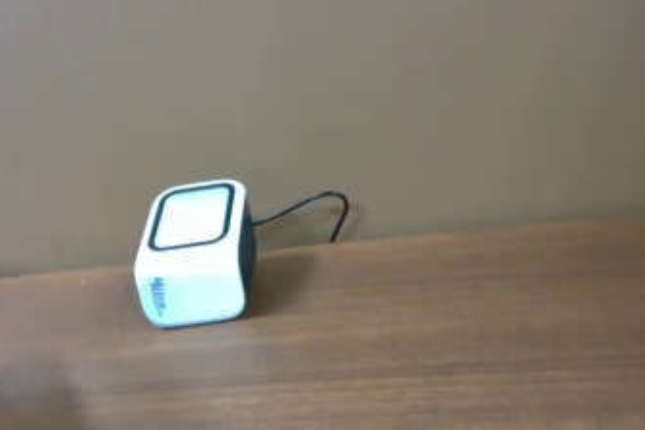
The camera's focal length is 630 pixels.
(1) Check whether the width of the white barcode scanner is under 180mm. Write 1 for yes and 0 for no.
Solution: 1
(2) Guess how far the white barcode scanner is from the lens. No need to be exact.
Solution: 521mm
